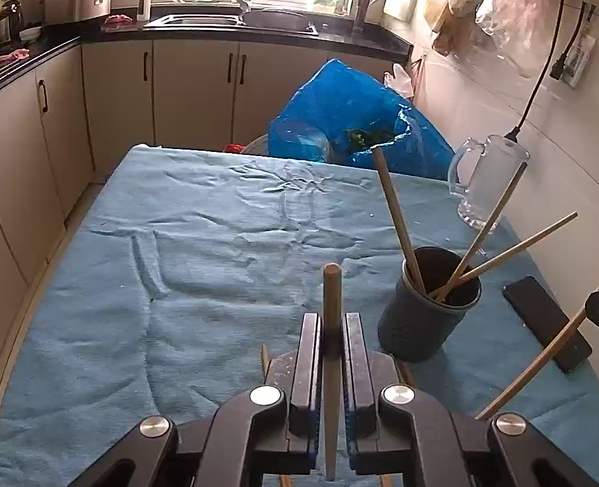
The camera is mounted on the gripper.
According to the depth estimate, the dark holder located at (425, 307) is thirty centimetres from the camera.
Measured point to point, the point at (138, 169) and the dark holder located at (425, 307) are forty-eight centimetres apart.
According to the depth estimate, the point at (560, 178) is fifty-eight centimetres from the camera.
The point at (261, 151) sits ninety-two centimetres from the camera.
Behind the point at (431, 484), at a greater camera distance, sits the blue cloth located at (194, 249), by thirty-nine centimetres.
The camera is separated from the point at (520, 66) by fifty-nine centimetres.
